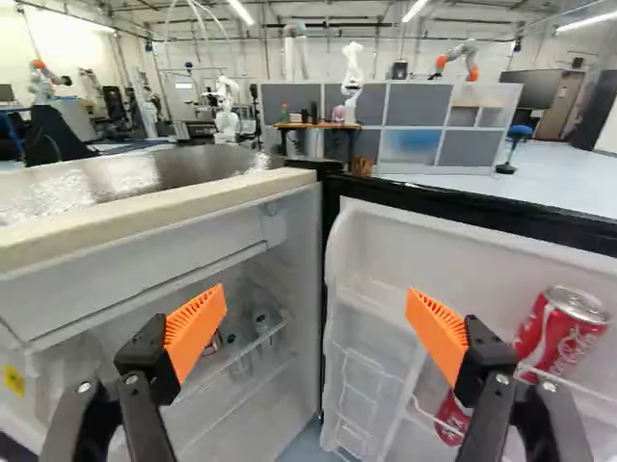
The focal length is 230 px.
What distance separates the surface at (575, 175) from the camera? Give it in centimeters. The picture puts the surface at (575, 175) at a depth of 351.1 centimeters.
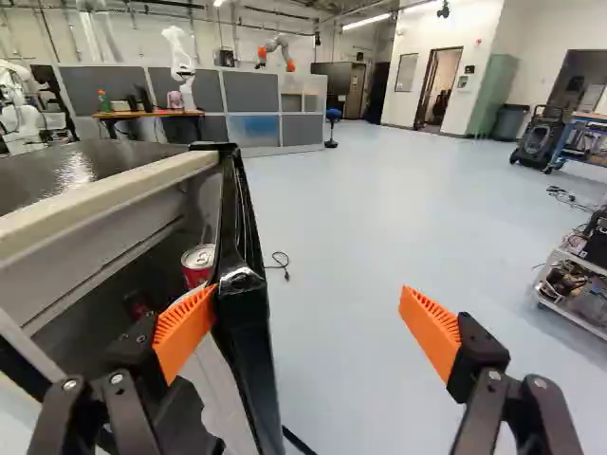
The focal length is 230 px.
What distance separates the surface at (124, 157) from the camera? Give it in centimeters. The picture puts the surface at (124, 157) at a depth of 42.1 centimeters.
